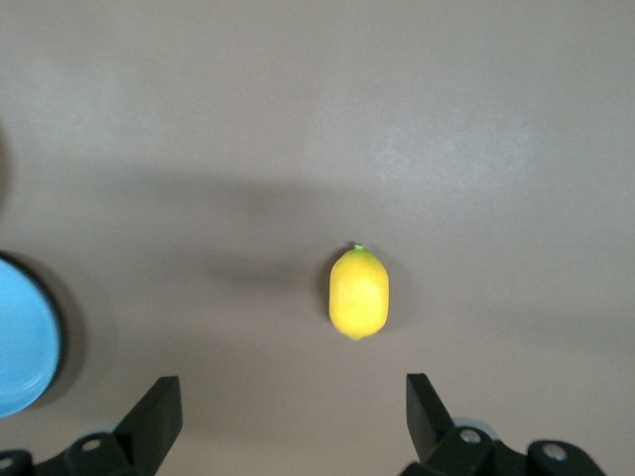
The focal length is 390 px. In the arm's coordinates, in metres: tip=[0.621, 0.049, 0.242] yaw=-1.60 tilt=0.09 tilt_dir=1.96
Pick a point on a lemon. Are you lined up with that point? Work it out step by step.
Lemon: at (359, 295)
Spot straight below the gripper: (327, 260)
Gap right in the picture ≈ 0.032 m
Gap up in the picture ≈ -0.017 m
Picture right, in the arm's axes = (cos(yaw), sin(yaw)) = (cos(-1.60), sin(-1.60)) = (-0.029, -1.000)
Picture up, in the arm's axes = (-sin(yaw), cos(yaw)) = (1.000, -0.029)
Move = gap right · picture right + gap up · picture up = 0.032 · (-0.029, -1.000) + (-0.017) · (1.000, -0.029) = (-0.018, -0.032) m
Target = tip + move = (0.621, 0.049) + (-0.018, -0.032) = (0.603, 0.017) m
Length of the move = √((-0.018)² + (-0.032)²) = 0.037 m
Lined up (within 0.02 m)? 0.037 ≥ 0.02, so no
